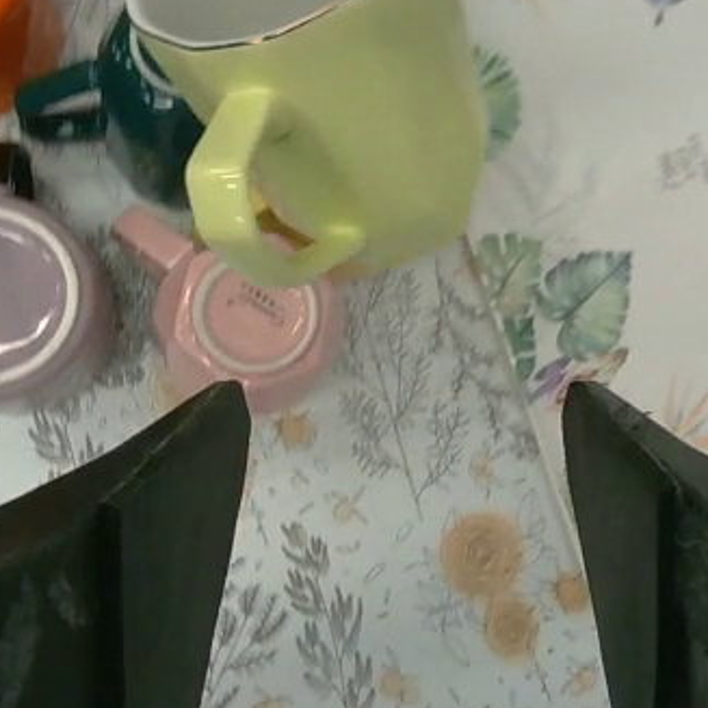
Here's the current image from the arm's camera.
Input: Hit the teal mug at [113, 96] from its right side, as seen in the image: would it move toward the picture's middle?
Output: no
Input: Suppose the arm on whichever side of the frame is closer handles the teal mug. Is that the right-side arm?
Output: no
